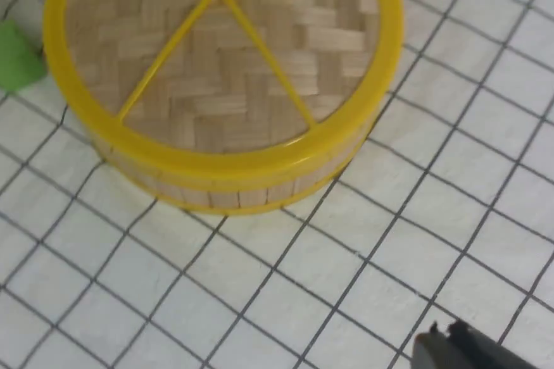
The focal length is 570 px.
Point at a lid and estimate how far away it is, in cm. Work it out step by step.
Location: (223, 70)
Edge pixels: (70, 107), (380, 107)
Size in pixels = 380 - 70 = 310 px
Real size ≈ 18.5 cm
Depth = focal length · real size / size in pixels = 570 · 18.5 / 310 = 34.0 cm
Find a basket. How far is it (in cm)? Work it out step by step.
Location: (217, 192)
Edge pixels: (69, 107), (380, 107)
Size in pixels = 380 - 69 = 311 px
Real size ≈ 18.6 cm
Depth = focal length · real size / size in pixels = 570 · 18.6 / 311 = 34.1 cm
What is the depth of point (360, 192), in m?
0.403
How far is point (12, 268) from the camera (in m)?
0.398
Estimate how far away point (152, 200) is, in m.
0.408
